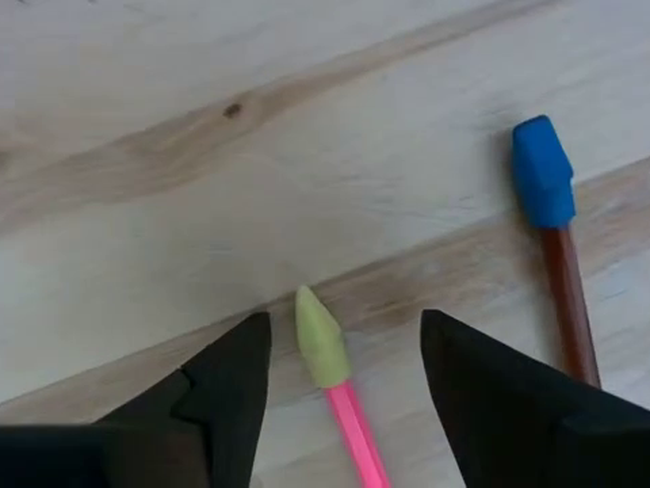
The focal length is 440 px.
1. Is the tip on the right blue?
Yes, it's blue.
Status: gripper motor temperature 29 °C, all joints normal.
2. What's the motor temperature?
The gripper motor temperature is 29 °C.
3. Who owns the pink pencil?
Can't tell from the photo.
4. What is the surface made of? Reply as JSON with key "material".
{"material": "wood"}
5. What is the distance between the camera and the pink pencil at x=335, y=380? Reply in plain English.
Seen from the camera, the pink pencil at x=335, y=380 lies at a depth of 4 in.
